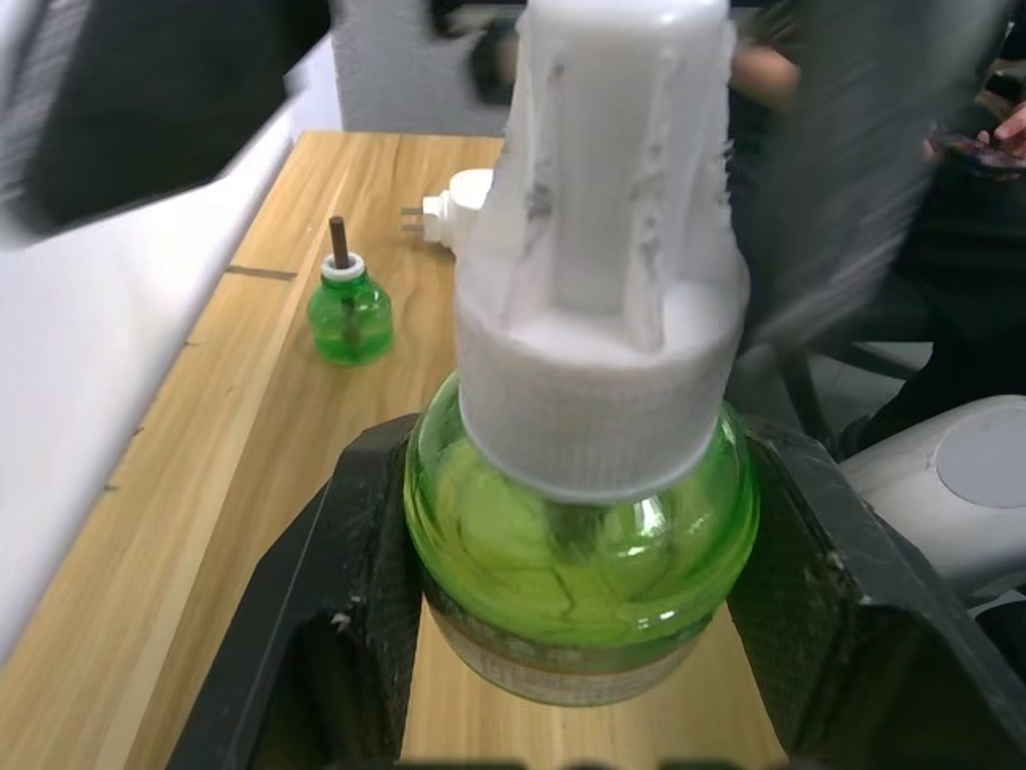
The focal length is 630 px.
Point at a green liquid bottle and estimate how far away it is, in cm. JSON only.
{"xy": [574, 605], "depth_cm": 6.2}
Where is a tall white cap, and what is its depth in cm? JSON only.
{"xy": [603, 279], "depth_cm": 5.2}
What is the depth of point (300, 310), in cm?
36.2
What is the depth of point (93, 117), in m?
0.061
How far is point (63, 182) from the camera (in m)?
0.060
